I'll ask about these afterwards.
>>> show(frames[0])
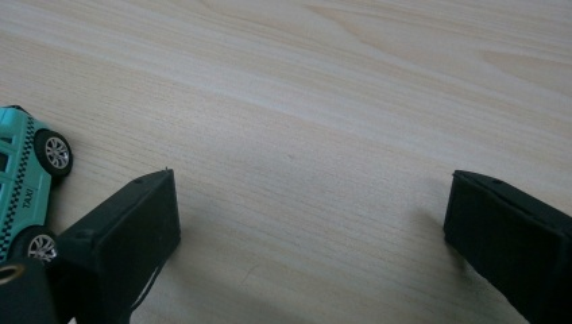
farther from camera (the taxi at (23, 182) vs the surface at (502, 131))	The surface at (502, 131)
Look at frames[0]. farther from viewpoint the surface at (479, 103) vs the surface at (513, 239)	The surface at (479, 103)
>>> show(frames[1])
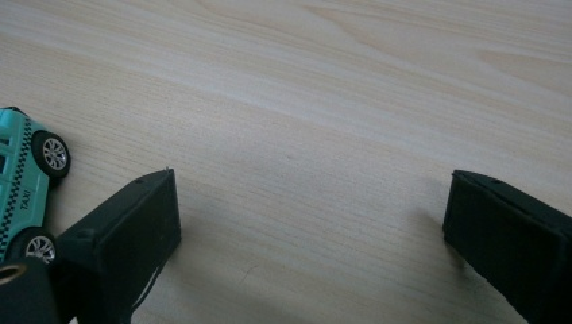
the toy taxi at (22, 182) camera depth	8.8 centimeters
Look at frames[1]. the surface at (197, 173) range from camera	10.9 centimeters
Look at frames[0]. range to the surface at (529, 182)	10.8 centimeters
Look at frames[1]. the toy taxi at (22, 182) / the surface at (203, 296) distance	6.5 centimeters
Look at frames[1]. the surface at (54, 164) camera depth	10.1 centimeters
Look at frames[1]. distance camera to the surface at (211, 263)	9.5 centimeters
